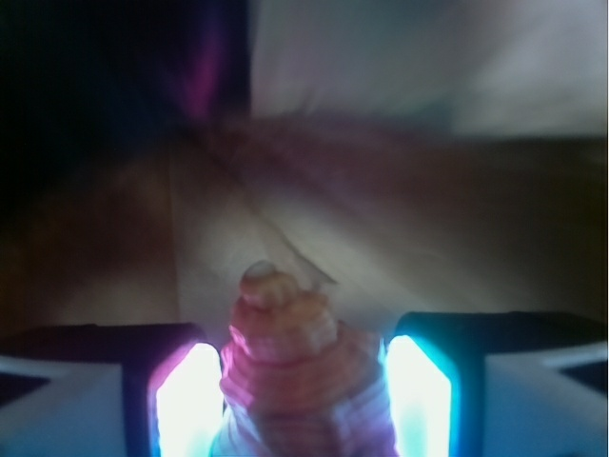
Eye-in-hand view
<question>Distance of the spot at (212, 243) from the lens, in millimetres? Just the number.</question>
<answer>118</answer>
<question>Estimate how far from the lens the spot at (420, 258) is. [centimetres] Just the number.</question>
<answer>11.8</answer>
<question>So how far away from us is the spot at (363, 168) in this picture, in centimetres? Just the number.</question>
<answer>11.9</answer>
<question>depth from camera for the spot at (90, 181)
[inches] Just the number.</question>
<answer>4.6</answer>
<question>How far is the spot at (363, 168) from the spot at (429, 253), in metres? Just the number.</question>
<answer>0.041</answer>
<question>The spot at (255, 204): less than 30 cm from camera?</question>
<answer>Yes.</answer>
